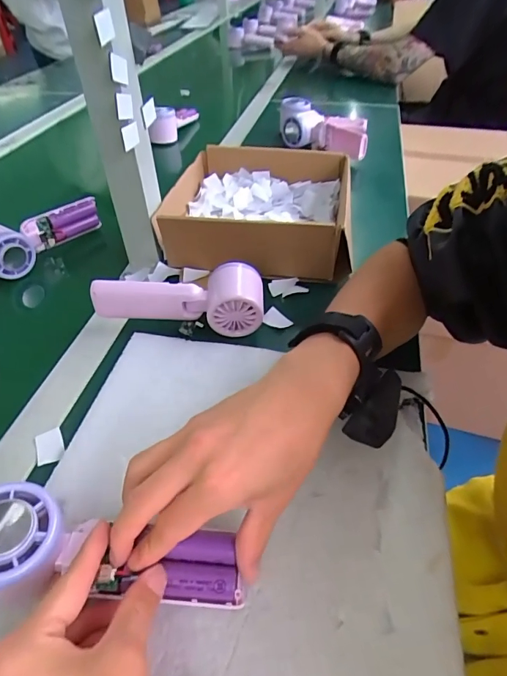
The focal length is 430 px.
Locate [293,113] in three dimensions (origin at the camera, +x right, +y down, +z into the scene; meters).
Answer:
(0.072, -0.407, 0.774)

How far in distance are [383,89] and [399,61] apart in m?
0.094

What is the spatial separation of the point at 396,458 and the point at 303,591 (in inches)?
4.51

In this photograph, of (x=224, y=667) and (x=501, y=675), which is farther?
(x=501, y=675)

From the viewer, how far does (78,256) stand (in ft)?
1.931

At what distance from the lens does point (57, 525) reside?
244mm

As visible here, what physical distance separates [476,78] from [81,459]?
1298 millimetres

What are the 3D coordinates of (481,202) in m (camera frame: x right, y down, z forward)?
(0.175, -0.103, 0.327)

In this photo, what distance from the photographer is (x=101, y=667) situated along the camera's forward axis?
0.181m

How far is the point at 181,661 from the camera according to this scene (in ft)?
0.783

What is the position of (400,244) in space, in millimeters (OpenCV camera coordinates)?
(136, -86, 395)

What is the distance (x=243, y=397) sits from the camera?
260mm

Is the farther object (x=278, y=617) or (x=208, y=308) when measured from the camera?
(x=208, y=308)

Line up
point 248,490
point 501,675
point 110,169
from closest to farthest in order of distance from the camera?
1. point 248,490
2. point 501,675
3. point 110,169

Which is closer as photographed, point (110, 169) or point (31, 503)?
point (31, 503)

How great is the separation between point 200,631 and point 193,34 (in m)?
1.940

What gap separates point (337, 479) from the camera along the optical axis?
311 mm

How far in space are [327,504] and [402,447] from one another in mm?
75

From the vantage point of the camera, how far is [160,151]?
32.19 inches

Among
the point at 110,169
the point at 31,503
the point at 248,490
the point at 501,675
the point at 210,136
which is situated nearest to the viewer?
the point at 248,490

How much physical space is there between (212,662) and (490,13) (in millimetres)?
1413

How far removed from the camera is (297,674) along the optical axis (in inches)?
9.21

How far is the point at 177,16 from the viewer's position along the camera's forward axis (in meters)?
1.992
